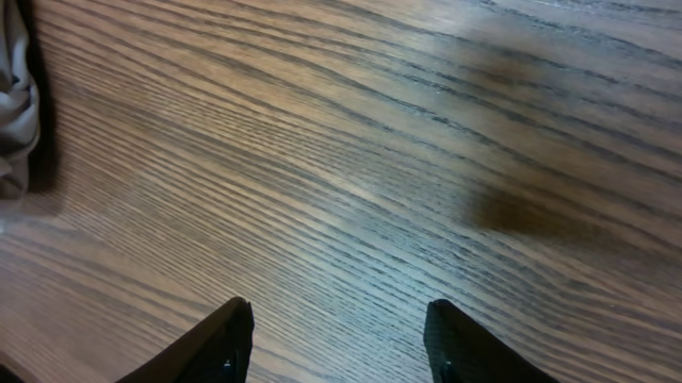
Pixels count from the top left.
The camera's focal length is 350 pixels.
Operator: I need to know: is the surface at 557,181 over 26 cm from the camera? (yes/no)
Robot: no
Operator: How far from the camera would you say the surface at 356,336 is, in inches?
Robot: 5.9 in
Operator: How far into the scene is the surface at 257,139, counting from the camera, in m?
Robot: 0.142 m
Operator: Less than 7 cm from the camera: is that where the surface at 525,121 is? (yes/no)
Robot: no
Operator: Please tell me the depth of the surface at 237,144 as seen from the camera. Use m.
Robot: 0.146 m
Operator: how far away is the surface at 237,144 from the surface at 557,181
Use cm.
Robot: 11.8 cm
